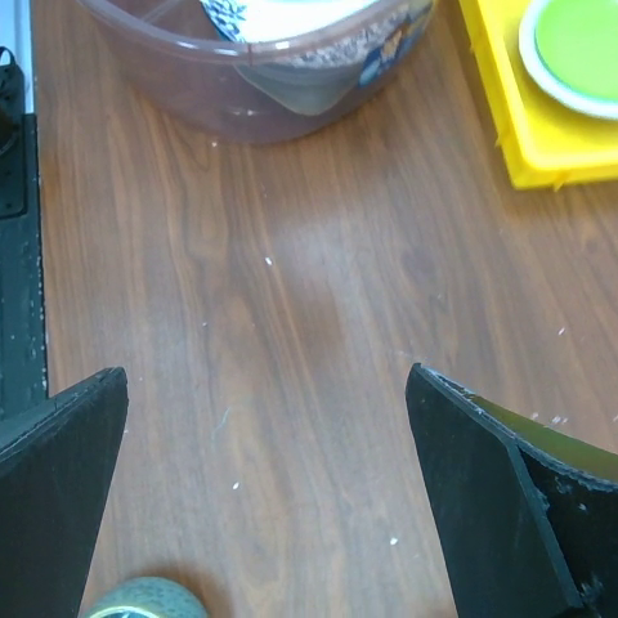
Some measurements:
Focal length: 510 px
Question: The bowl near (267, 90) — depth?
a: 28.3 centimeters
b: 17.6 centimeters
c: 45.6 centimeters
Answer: c

